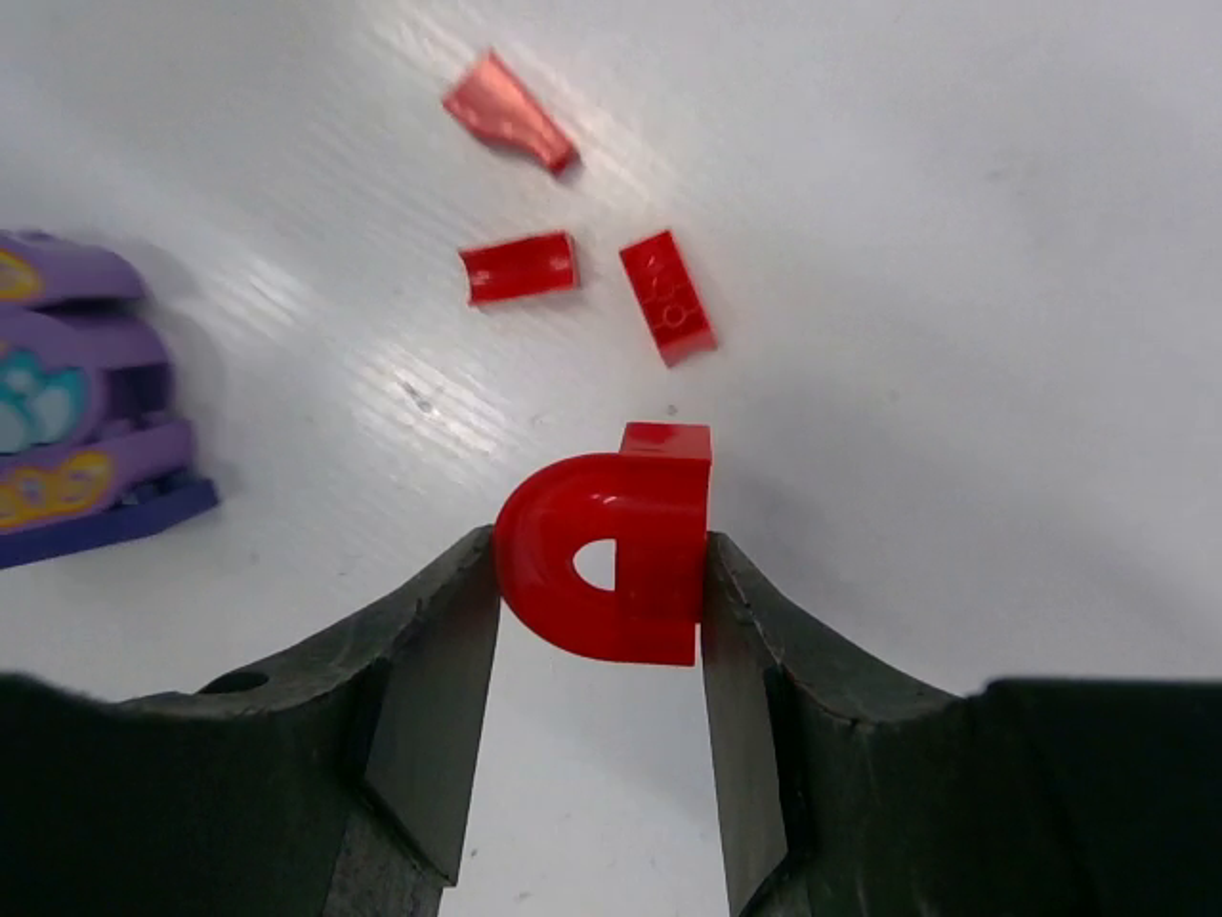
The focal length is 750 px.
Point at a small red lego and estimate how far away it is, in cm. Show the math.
Pixel: (680, 329)
Endpoints: (644, 242), (691, 352)
Apparent size = sqrt((691 - 644)^2 + (352 - 242)^2) = 120 px
Physical size ≈ 3.3 cm
Depth = focal length * physical size / apparent size = 750 * 3.3 / 120 = 20.6 cm
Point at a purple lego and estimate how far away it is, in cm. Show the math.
Pixel: (96, 449)
Endpoints: (108, 253), (108, 543)
Apparent size = 543 - 253 = 290 px
Physical size ≈ 8.3 cm
Depth = focal length * physical size / apparent size = 750 * 8.3 / 290 = 21.5 cm
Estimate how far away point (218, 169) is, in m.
0.213
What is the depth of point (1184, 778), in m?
0.031
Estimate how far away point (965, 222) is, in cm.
20.6
